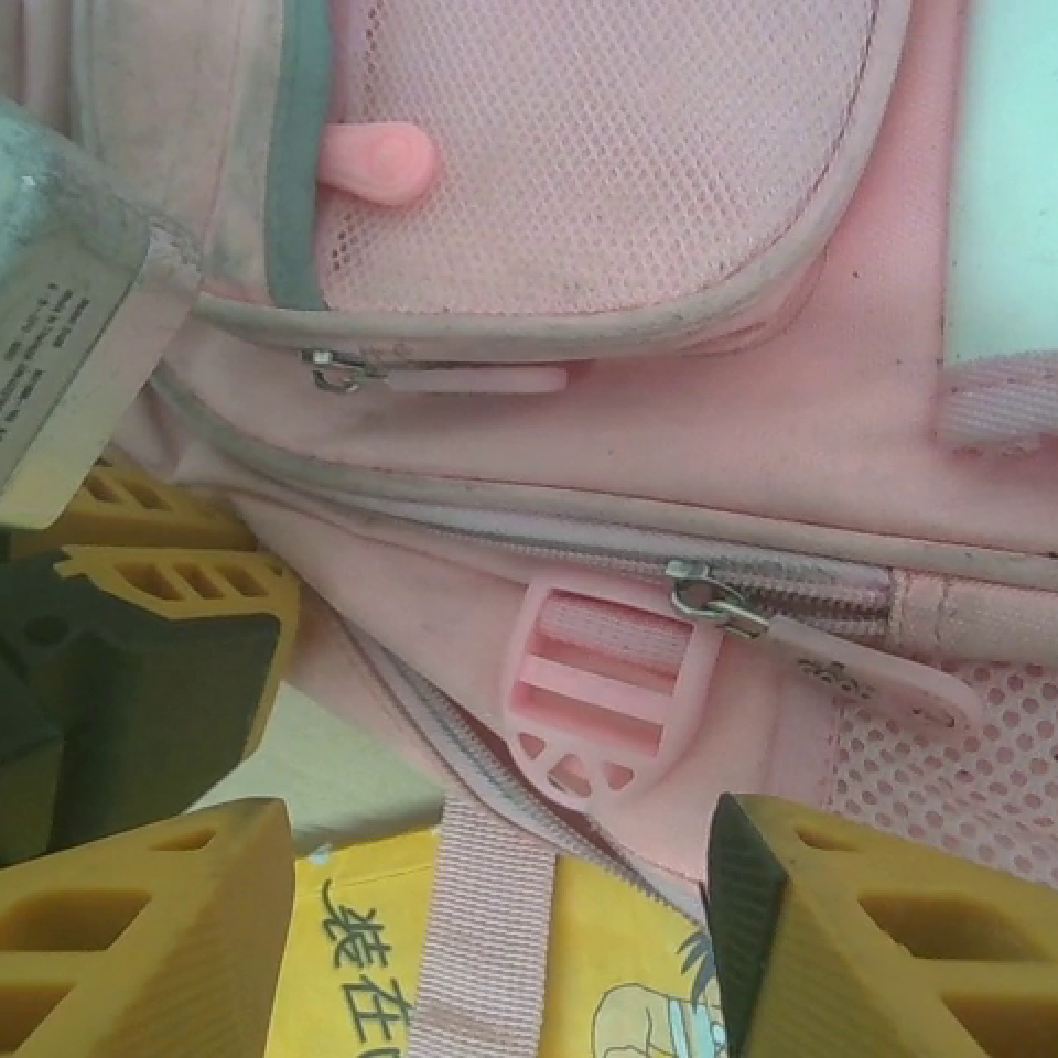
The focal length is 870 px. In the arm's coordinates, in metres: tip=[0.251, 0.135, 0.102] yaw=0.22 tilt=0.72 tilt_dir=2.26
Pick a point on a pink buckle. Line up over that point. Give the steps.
Pink buckle: at (598, 695)
Spot straight below the gripper: (619, 783)
Error right in the picture ≈ -0.002 m
Error up in the picture ≈ 0.014 m
Picture right, in the arm's axes = (cos(yaw), sin(yaw)) = (cos(0.22), sin(0.22)) = (0.976, 0.218)
Picture up, in the arm's axes = (-sin(yaw), cos(yaw)) = (-0.218, 0.976)
Move = error right * picture right + error up * picture up = -0.002 * (0.976, 0.218) + 0.014 * (-0.218, 0.976) = (-0.005, 0.013) m
Target = tip + move = (0.251, 0.135) + (-0.005, 0.013) = (0.246, 0.148) m
Length of the move = sqrt((-0.005)^2 + 0.013^2) = 0.014 m
Already lined up (within 0.02 m)? 0.014 < 0.02, so yes
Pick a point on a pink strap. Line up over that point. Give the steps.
Pink strap: at (488, 915)
Spot straight below the gripper: (619, 783)
Error right in the picture ≈ -0.036 m
Error up in the picture ≈ -0.031 m
Picture right, in the arm's axes = (cos(yaw), sin(yaw)) = (cos(0.22), sin(0.22)) = (0.976, 0.218)
Picture up, in the arm's axes = (-sin(yaw), cos(yaw)) = (-0.218, 0.976)
Move = error right * picture right + error up * picture up = -0.036 * (0.976, 0.218) + (-0.031) * (-0.218, 0.976) = (-0.028, -0.038) m
Target = tip + move = (0.251, 0.135) + (-0.028, -0.038) = (0.223, 0.097) m
Length of the move = sqrt((-0.028)^2 + (-0.038)^2) = 0.047 m
Already lined up (within 0.02 m)? 0.047 >= 0.02, so no
